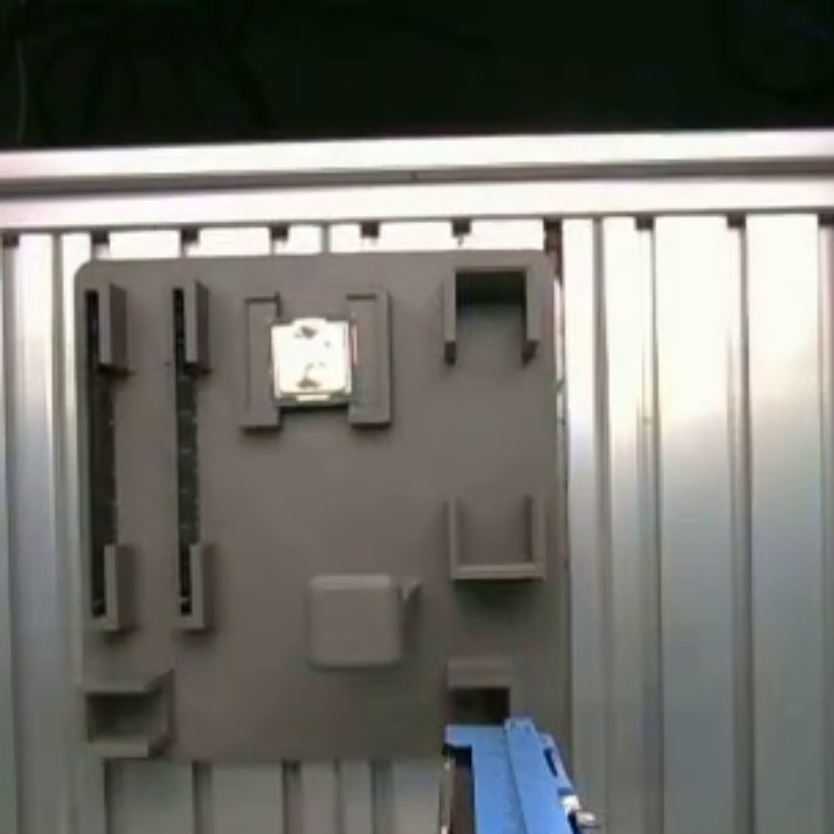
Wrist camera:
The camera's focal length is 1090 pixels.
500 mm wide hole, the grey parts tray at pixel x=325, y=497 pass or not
Yes.

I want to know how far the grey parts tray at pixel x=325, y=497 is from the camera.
46.4 cm.

